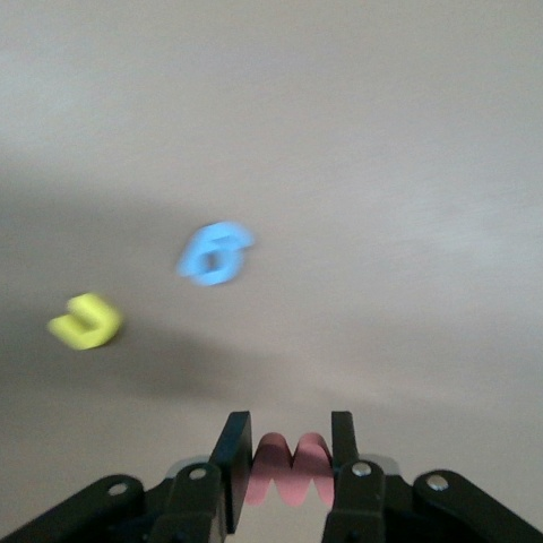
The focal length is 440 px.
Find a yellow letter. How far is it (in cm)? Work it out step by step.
Position in the image: (86, 320)
Opposite edges: (66, 304), (107, 342)
Size in pixels = sqrt((107 - 66)^2 + (342 - 304)^2) = 56 px
Physical size ≈ 3.0 cm
Distance from the camera = focal length * physical size / size in pixels = 440 * 3.0 / 56 = 23.6 cm
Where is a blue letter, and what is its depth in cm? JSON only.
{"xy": [216, 251], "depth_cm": 22.8}
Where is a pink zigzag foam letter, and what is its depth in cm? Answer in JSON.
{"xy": [291, 471], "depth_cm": 14.7}
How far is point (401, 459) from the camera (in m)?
0.262
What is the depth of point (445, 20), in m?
0.233
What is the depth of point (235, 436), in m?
0.139
